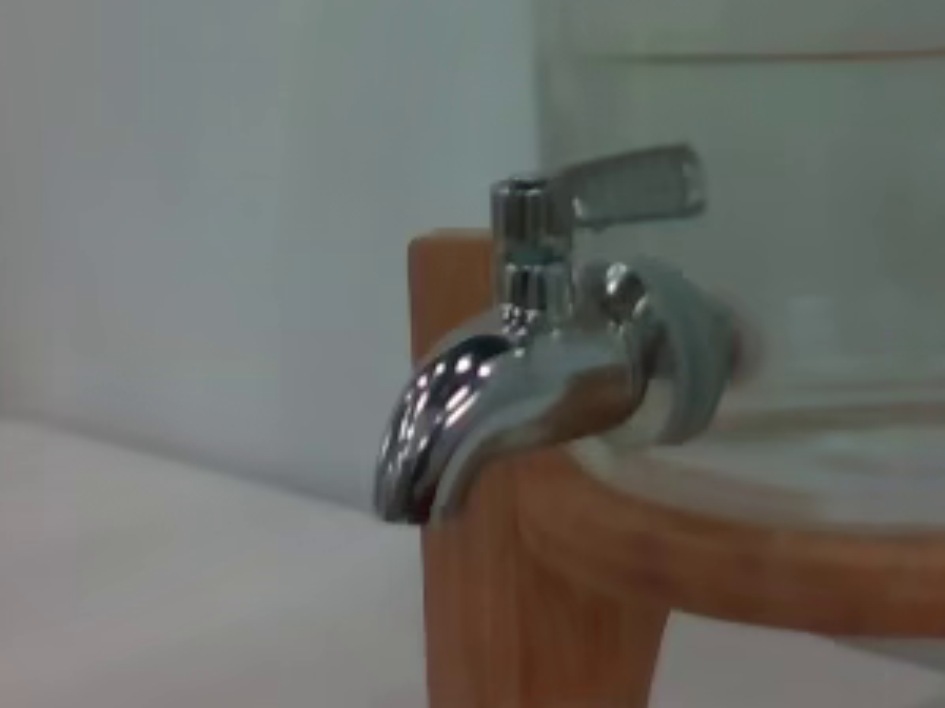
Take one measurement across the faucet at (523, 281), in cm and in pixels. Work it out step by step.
Physical size ≈ 4.4 cm
Edge pixels: (499, 186), (564, 440)
Size in the image = sqrt((564 - 499)^2 + (440 - 186)^2) = 262 px
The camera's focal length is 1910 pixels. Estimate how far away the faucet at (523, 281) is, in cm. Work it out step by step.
Depth = focal length * physical size / size in the image = 1910 * 4.4 / 262 = 32.1 cm
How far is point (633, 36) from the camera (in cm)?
33.2
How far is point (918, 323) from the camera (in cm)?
32.7
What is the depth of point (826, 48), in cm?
32.1
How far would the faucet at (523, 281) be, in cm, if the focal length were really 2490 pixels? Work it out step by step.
Depth = focal length * physical size / size in the image = 2490 * 4.4 / 262 = 41.8 cm
